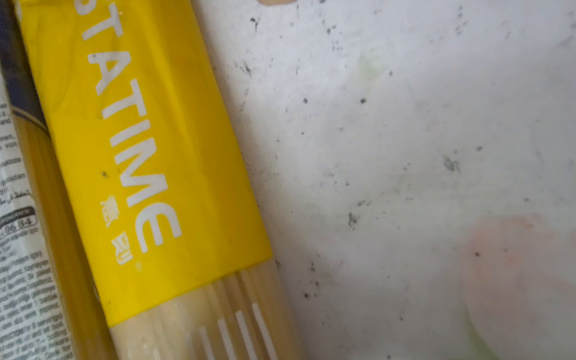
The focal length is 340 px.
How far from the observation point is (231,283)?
0.10 m

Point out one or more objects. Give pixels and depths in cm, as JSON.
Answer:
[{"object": "yellow pack", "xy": [140, 147], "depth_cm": 11.1}]

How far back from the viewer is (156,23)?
0.12 m

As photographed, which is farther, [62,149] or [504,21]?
[62,149]

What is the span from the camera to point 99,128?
117 mm

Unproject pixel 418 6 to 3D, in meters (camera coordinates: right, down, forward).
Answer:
(0.041, -0.050, 0.108)

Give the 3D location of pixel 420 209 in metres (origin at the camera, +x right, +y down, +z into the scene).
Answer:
(0.042, 0.009, 0.107)

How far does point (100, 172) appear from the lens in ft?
0.38

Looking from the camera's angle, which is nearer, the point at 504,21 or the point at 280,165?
the point at 504,21

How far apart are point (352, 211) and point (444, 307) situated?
0.130 ft

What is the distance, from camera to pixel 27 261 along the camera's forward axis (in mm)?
119

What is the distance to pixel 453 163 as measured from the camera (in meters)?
0.10

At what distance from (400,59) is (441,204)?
0.04m

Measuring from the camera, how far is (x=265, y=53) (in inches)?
5.06

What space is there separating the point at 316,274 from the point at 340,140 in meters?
0.04

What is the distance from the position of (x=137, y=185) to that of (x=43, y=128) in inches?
2.29

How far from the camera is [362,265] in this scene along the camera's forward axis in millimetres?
114

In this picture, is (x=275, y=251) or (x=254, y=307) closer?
(x=254, y=307)
